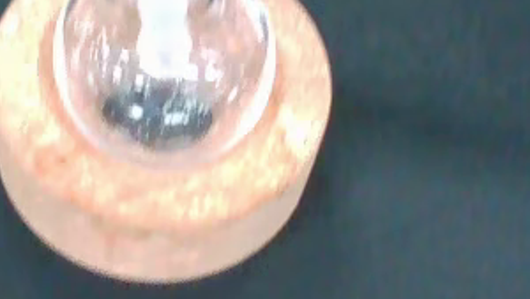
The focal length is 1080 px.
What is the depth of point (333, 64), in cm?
28.8
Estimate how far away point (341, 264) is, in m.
0.26
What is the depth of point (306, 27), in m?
0.26
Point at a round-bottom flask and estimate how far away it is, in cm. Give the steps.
Location: (163, 55)
Endpoints: (59, 19), (266, 14)
Apparent size = √((266 - 59)² + (19 - 14)²) = 207 px
Real size ≈ 4.6 cm
Distance from the camera = focal length × real size / apparent size = 1080 × 4.6 / 207 = 24.0 cm
